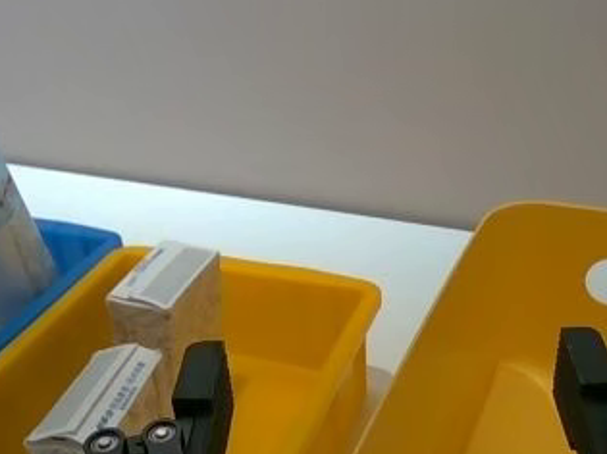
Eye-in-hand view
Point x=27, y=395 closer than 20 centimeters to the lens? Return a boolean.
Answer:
false
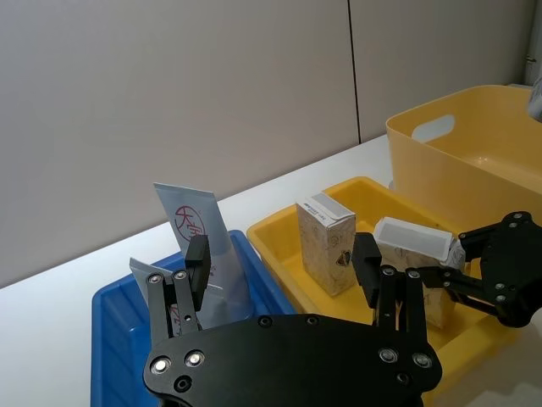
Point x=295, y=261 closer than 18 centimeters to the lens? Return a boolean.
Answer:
false
